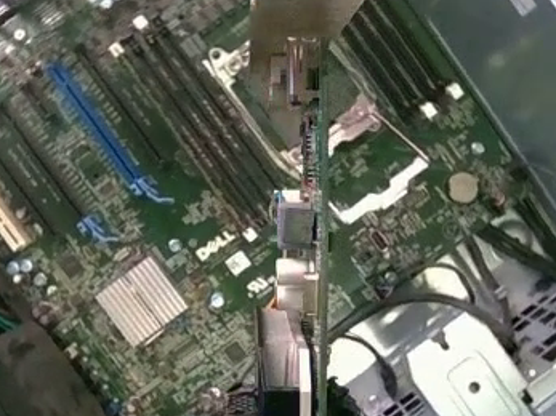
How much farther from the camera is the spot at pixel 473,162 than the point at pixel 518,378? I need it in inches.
3.1
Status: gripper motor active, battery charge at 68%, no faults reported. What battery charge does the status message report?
68%
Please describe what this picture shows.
The picture shows the inside of a computer, with a large green circuit board bearing slots, a ridged silver heatsink and a blue slot, while another board seen edge-on stands in the foreground.
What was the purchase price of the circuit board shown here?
The purchase price cannot be determined from the photo.
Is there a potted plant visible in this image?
No, there is not.
